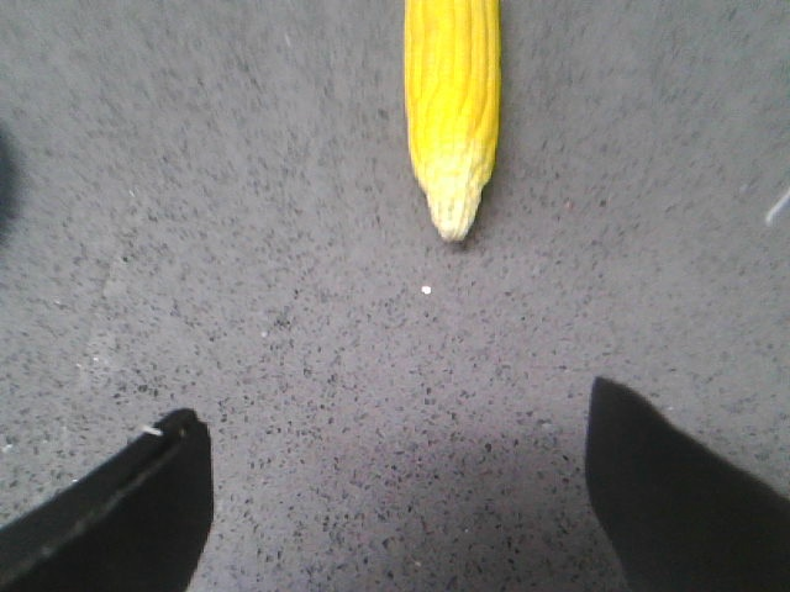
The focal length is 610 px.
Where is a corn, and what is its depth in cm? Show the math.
Position in the image: (451, 36)
Endpoints: (407, 120), (498, 120)
Apparent size = 498 − 407 = 91 px
True size ≈ 4.2 cm
Depth = focal length × true size / apparent size = 610 × 4.2 / 91 = 28.2 cm
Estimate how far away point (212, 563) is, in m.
0.228
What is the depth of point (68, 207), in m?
0.301
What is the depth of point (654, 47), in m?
0.357
